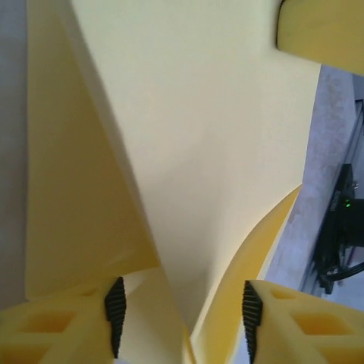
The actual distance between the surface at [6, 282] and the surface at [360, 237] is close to 15 inches.
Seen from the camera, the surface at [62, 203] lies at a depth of 4 inches.
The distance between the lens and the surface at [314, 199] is 13 inches.
